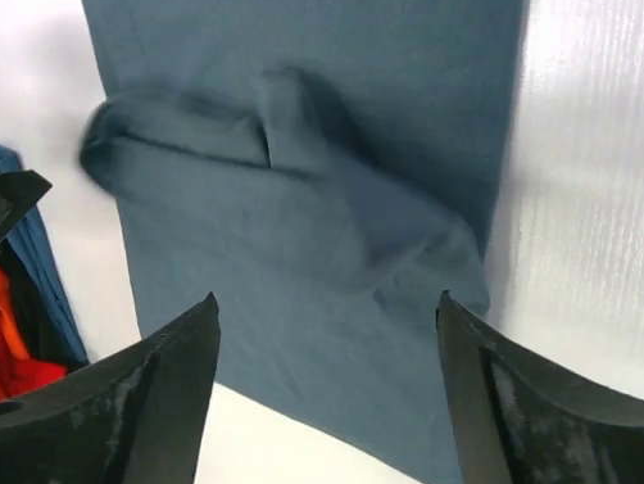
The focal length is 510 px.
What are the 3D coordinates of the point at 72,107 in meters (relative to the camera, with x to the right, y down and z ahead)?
(-0.168, -0.091, 0.347)

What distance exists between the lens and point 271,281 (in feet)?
0.92

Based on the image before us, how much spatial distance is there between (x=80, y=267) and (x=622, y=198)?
395mm

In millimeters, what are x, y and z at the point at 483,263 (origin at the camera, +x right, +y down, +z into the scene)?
(69, 9, 214)

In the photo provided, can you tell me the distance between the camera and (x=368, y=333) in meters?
0.26

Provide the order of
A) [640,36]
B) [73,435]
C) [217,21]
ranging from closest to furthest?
[73,435] → [640,36] → [217,21]

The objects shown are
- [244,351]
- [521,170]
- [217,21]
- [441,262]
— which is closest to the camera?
[521,170]

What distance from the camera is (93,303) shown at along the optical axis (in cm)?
43.3

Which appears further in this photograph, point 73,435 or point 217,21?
point 217,21

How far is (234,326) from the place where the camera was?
31.9cm

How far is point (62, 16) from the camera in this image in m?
0.32

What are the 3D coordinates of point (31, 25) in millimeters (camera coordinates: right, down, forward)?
(-191, -143, 339)

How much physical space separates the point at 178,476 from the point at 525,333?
0.535 ft

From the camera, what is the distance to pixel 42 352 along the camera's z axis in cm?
45.4

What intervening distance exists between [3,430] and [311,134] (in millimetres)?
188

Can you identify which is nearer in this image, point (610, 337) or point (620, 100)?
point (620, 100)

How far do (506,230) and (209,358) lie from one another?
13.4 centimetres

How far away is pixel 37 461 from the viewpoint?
0.06 meters

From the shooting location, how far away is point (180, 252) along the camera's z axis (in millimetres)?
323

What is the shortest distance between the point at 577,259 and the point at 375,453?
0.16 m

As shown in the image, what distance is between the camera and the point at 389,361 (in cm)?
25.8

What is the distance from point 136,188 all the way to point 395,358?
0.603 ft

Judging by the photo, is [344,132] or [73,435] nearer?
[73,435]
